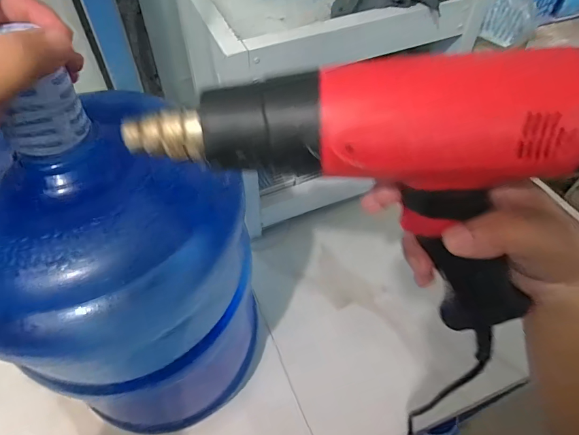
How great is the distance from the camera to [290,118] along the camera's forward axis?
0.21 m

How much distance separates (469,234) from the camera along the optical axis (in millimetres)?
241

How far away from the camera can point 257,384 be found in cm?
56.9

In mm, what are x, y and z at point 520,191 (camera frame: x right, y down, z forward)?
(148, -18, 264)

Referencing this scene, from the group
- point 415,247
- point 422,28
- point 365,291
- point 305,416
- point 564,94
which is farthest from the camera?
point 365,291

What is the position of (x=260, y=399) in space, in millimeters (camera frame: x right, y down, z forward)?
(-44, 251, 560)

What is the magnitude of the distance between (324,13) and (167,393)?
52.5 cm

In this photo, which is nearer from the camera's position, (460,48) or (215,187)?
(215,187)

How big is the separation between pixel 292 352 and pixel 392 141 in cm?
44.7

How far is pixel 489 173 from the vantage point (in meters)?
0.22

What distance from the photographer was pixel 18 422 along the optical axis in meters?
0.52

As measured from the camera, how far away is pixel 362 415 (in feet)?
1.79

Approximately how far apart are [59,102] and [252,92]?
12.6 centimetres

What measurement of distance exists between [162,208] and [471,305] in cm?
23.5

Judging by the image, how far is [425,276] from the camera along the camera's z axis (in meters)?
0.28

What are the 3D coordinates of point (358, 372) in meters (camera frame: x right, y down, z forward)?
(0.094, 0.217, 0.581)

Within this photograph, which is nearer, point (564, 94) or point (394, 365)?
point (564, 94)

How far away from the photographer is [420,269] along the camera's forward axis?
278 millimetres

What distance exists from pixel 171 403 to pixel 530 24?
70.0 cm

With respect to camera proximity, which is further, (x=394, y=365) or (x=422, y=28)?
(x=394, y=365)

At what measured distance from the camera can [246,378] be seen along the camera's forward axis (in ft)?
1.74

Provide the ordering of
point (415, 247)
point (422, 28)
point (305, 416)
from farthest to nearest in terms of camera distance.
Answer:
point (305, 416)
point (422, 28)
point (415, 247)

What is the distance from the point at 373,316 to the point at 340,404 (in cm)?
14.0
